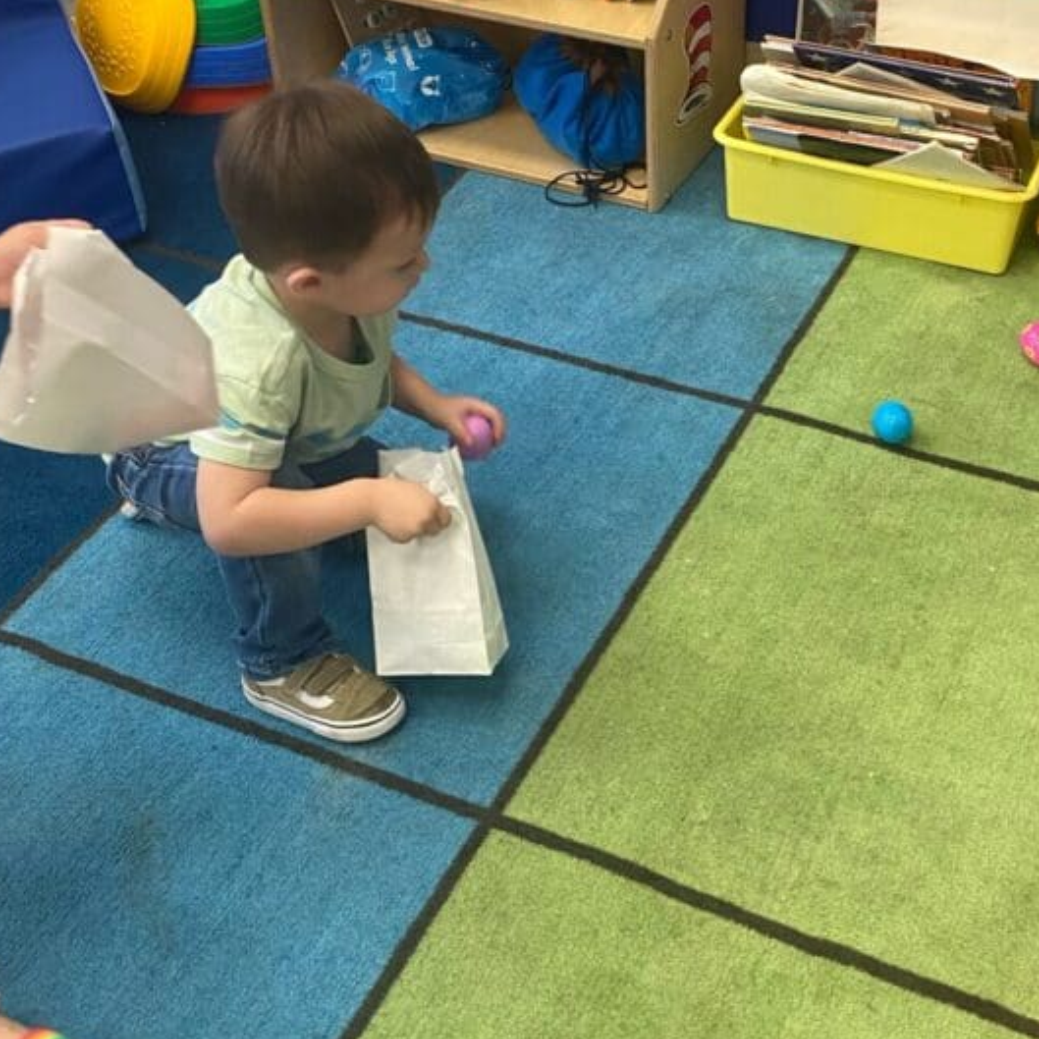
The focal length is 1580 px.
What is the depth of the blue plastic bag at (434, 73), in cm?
253.1
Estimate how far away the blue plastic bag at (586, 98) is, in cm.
242.6
